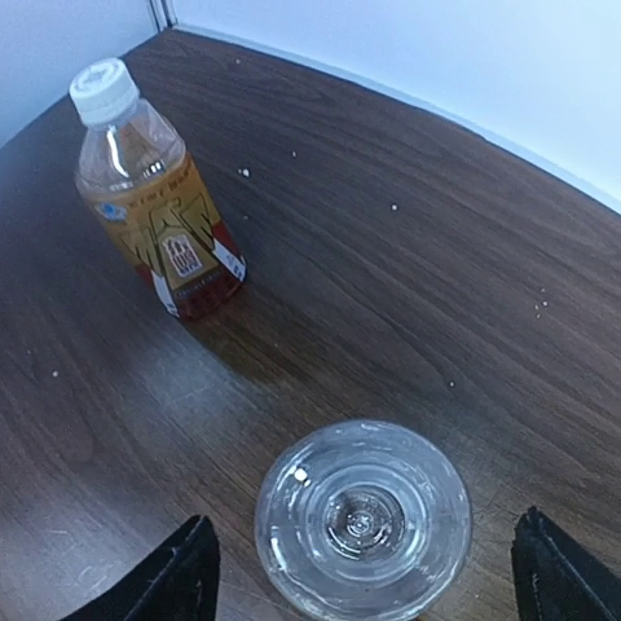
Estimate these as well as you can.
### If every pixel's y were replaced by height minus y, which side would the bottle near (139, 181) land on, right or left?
left

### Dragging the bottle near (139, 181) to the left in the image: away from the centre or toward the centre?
away from the centre

